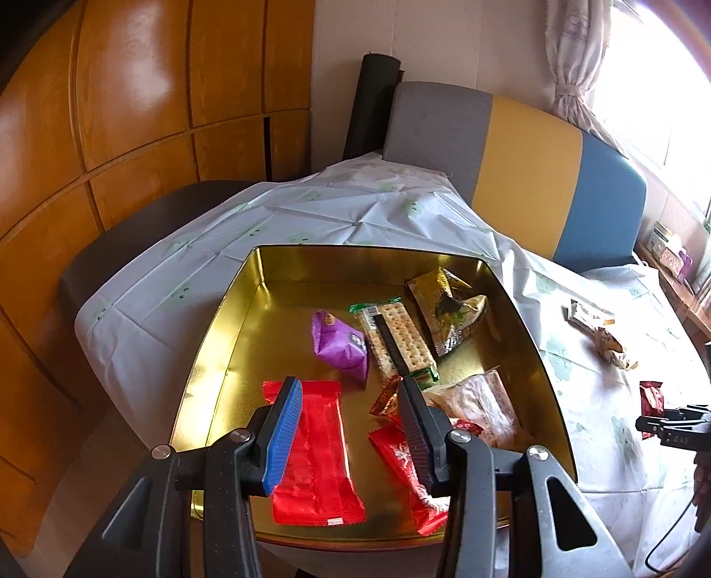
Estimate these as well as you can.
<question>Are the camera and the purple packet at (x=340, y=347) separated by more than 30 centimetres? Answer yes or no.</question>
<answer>No.</answer>
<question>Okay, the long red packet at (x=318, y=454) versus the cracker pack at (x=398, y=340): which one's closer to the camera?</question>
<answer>The long red packet.</answer>
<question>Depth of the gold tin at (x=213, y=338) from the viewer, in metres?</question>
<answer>0.210 metres.</answer>
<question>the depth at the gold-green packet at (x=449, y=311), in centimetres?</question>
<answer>24.4 centimetres.</answer>
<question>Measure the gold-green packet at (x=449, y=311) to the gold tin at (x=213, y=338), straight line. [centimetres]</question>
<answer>21.1 centimetres.</answer>
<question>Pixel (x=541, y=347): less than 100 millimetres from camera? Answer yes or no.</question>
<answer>No.</answer>
